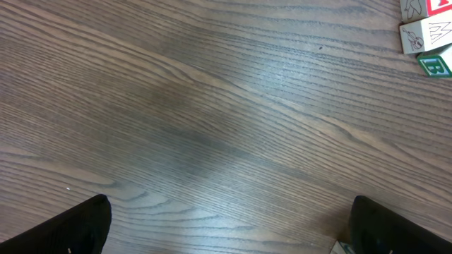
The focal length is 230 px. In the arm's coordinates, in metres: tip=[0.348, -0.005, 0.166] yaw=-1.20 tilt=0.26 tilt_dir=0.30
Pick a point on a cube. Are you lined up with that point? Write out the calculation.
Cube: pixel (426, 34)
Spot straight below the gripper: (223, 127)
Gap right in the picture ≈ 0.193 m
Gap up in the picture ≈ 0.100 m
Picture right, in the arm's axes = (cos(yaw), sin(yaw)) = (cos(-1.20), sin(-1.20)) = (0.362, -0.932)
Picture up, in the arm's axes = (-sin(yaw), cos(yaw)) = (0.932, 0.362)
Move = gap right * picture right + gap up * picture up = 0.193 * (0.362, -0.932) + 0.100 * (0.932, 0.362) = (0.163, -0.144) m
Target = tip + move = (0.348, -0.005) + (0.163, -0.144) = (0.511, -0.149) m
Distance to move = sqrt(0.163^2 + (-0.144)^2) = 0.217 m
Lined up (within 0.02 m)? 0.217 >= 0.02, so no
